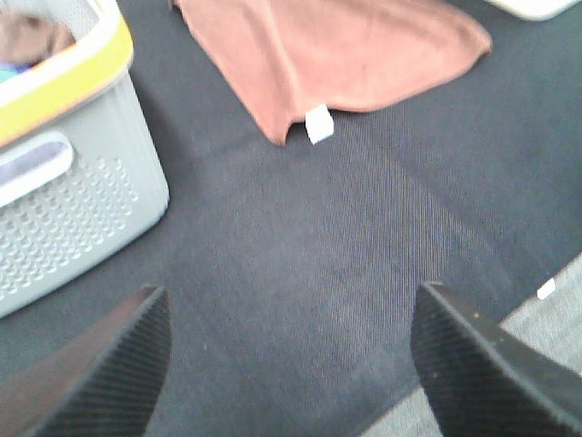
Q: Is the towel at (x=336, y=55) more remote from the camera than the point at (x=201, y=386)?
A: yes
Q: Estimate depth: the point at (x=415, y=179).
A: roughly 17.5 in
Q: Say the depth of the point at (x=384, y=355).
A: roughly 13.6 in
Q: From the camera, how far is the point at (x=254, y=411)?
A: roughly 12.7 in
Q: Estimate the camera's range to the point at (x=397, y=27).
A: roughly 23.3 in
